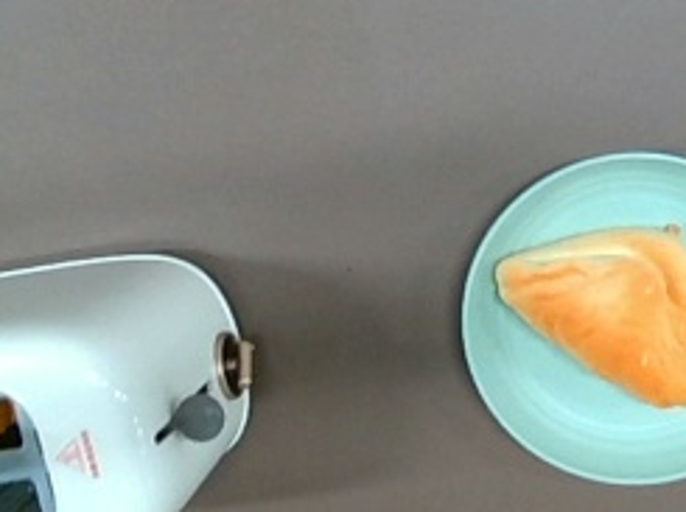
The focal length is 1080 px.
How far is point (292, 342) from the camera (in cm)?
66.2
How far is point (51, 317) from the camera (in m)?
0.533
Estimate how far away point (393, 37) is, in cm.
62.2
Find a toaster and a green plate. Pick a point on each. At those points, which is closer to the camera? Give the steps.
Toaster: pixel (116, 356), depth ≈ 51.6 cm
Green plate: pixel (564, 415), depth ≈ 65.1 cm
Compare the depths: 51.6 < 65.1
Closer: toaster
